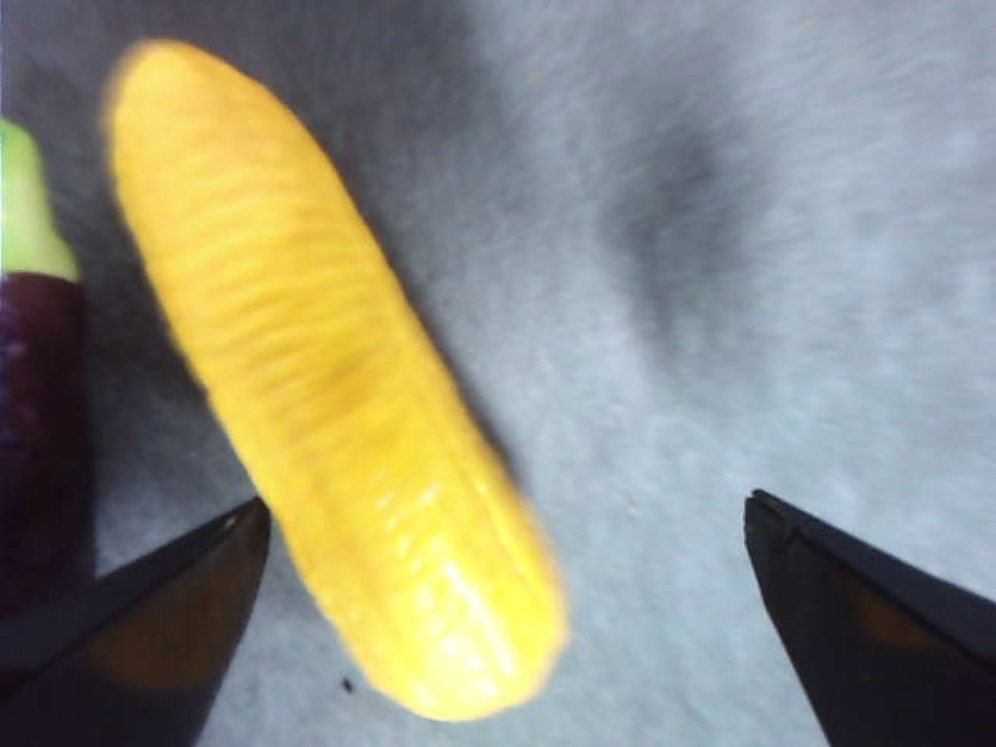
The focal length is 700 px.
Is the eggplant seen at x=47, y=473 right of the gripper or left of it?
From what I can see, left.
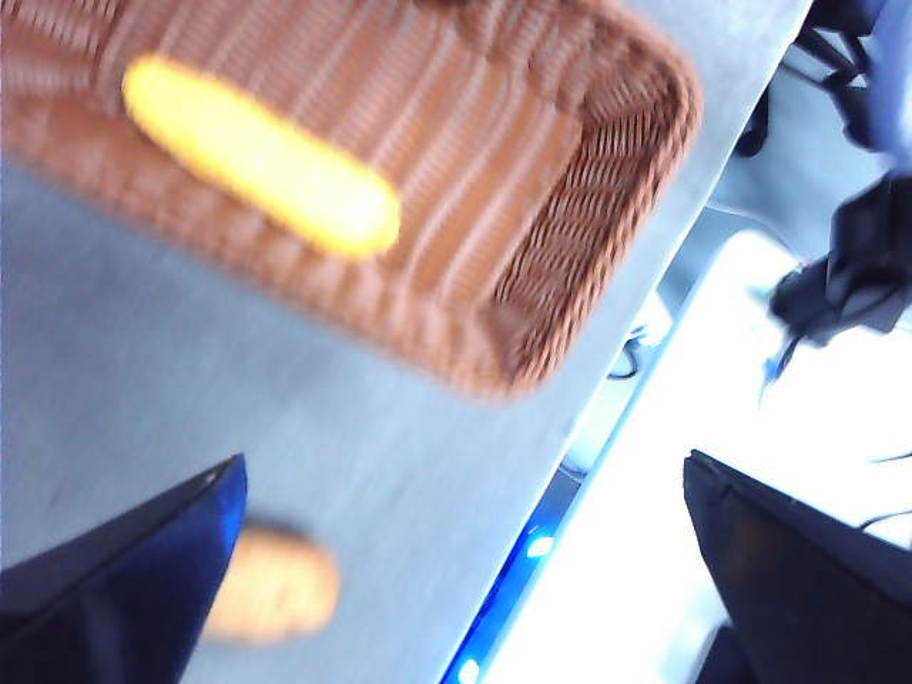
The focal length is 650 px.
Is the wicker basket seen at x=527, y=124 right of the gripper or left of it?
From what I can see, right.
